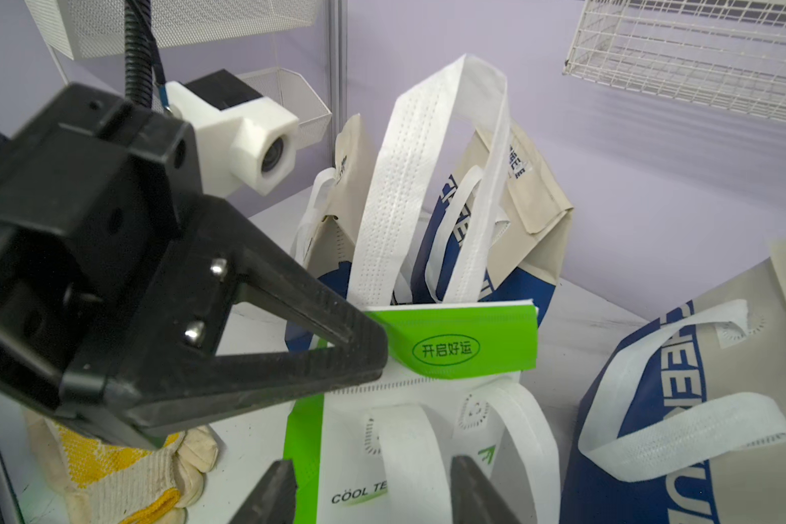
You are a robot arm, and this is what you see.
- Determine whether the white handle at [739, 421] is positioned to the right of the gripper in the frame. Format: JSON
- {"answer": true}
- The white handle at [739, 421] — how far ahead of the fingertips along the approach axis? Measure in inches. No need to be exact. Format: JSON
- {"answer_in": 3}
